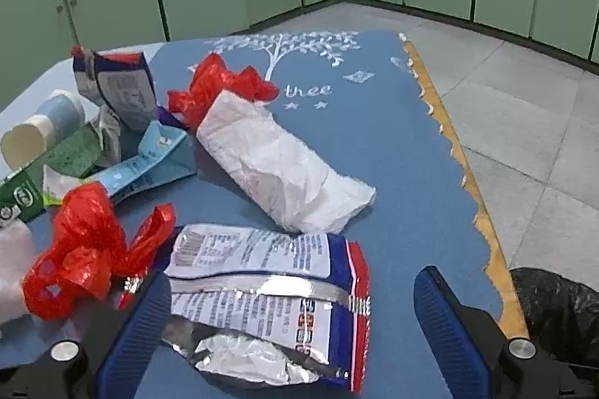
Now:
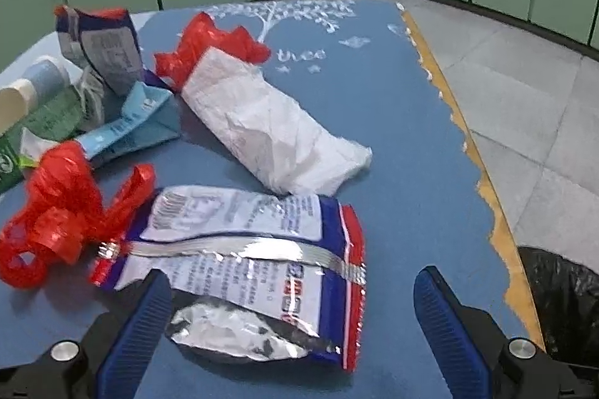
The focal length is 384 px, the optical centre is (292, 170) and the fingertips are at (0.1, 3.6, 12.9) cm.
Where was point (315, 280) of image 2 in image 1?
[325, 314]
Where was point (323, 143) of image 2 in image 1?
[330, 183]
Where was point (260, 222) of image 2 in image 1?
[274, 260]
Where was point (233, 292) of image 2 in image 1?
[252, 326]
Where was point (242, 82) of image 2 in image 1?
[253, 125]
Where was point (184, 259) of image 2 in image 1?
[206, 295]
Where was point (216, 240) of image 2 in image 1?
[235, 278]
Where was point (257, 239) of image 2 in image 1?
[273, 277]
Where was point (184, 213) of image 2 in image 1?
[203, 251]
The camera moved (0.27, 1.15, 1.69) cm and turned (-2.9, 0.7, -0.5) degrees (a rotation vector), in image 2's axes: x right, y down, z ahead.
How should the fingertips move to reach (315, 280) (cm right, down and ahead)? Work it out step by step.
Match in image 1: (325, 314)
Lens distortion: too large to triangulate
Depth ≈ 13.6 cm
Right of the camera = (x - centre x) * depth / focal length = (315 - 292) * 13.6 / 384 = 0.8 cm
Down from the camera = (y - centre y) * depth / focal length = (280 - 170) * 13.6 / 384 = 3.9 cm
From the fingertips = (right, down, depth) - fingertips = (0.8, 3.9, 13.6) - (0.1, 3.6, 12.9) = (0.7, 0.3, 0.7) cm
Between the fingers? maybe
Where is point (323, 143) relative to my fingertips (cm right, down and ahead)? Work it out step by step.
Match in image 1: (330, 183)
Lens distortion: small
With the camera's turn undone = (330, 183) rotated by (2.9, -0.7, 0.5) degrees = (325, 164)
Disparity in y = 164 - 143 = 21 px
Pixels from centre = 164 - 170 = -6 px
Depth = (focal length * move down - pixels from centre * move ahead) / disparity = (384 * 1.15 - (-6) * 1.69) / 21 = (441.6 - (-10.14)) / 21 = 451.74 / 21 = 21.5 cm
Right of the camera = (x - centre x) * depth / focal length = (323 - 292) * 21.5 / 384 = 1.7 cm
Down from the camera = (y - centre y) * depth / focal length = (143 - 170) * 21.5 / 384 = -1.5 cm
From the fingertips = (right, down, depth) - fingertips = (1.7, -1.5, 21.5) - (0.1, 3.6, 12.9) = (1.6, -5.1, 8.6) cm
Between the fingers? no
